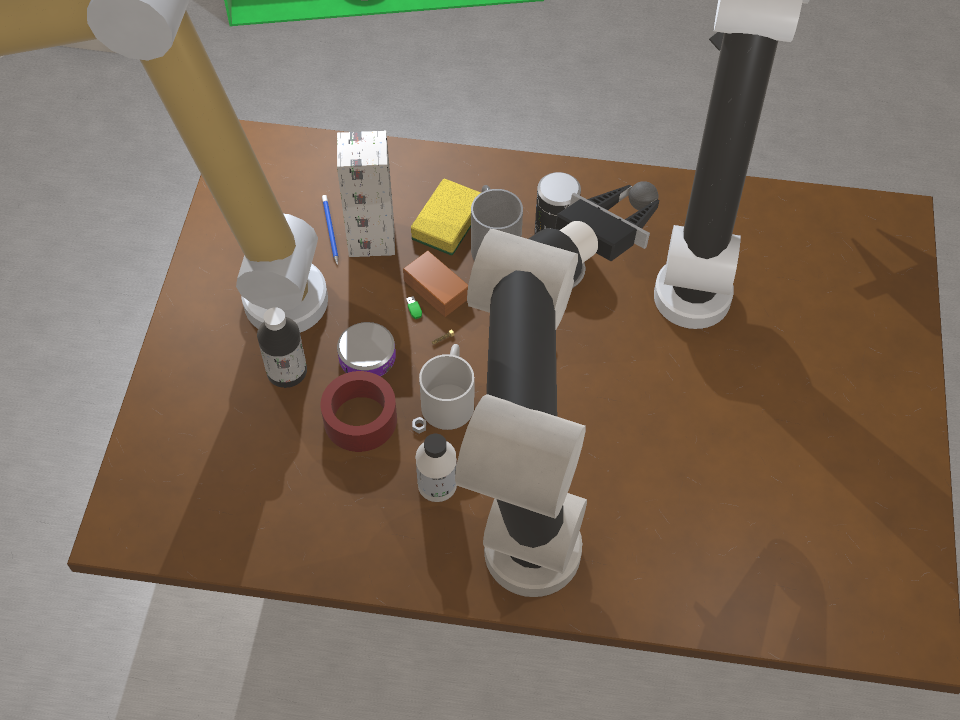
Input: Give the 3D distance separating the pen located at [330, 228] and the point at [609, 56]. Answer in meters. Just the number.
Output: 1.35
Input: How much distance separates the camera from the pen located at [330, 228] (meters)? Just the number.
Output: 2.02
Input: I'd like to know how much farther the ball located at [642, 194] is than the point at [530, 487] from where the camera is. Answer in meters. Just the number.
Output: 0.42
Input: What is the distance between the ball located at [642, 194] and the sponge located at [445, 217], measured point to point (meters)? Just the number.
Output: 0.41
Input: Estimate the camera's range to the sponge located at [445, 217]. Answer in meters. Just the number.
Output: 2.00
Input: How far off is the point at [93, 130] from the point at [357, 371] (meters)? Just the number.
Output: 1.47
